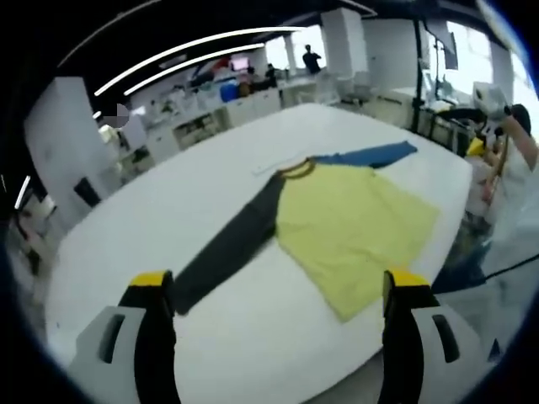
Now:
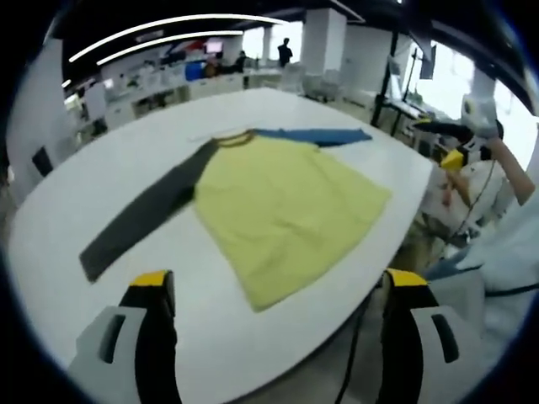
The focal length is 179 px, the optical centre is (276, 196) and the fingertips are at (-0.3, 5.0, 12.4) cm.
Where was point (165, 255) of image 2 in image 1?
[258, 288]
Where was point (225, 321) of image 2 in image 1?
[315, 335]
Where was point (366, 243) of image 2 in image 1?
[420, 263]
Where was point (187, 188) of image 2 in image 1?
[269, 226]
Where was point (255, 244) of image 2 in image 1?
[338, 271]
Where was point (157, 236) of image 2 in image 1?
[246, 272]
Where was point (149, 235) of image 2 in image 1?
[238, 272]
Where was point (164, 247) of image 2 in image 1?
[255, 280]
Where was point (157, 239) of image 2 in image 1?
[246, 274]
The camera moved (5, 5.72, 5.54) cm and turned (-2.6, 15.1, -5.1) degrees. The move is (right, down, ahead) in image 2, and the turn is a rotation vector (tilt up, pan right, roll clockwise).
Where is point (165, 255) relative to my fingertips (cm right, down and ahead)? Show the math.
In image 1: (258, 288)
Lens distortion: too large to triangulate
Depth ≈ 22.9 cm
Right of the camera ≈ -17.3 cm
Down from the camera ≈ 9.1 cm
Offset = (right, down, depth) − fingertips = (-17.3, 9.1, 22.9) − (-0.3, 5.0, 12.4) = (-17.0, 4.1, 10.5) cm
Is that point where the fingertips would close? no
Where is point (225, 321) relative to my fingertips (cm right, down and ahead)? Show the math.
In image 1: (315, 335)
Lens distortion: too large to triangulate
Depth ≈ 17.4 cm
Right of the camera ≈ -6.3 cm
Down from the camera ≈ 15.4 cm
Offset = (right, down, depth) − fingertips = (-6.3, 15.4, 17.4) − (-0.3, 5.0, 12.4) = (-6.0, 10.4, 5.0) cm
Is that point where the fingertips would close? no
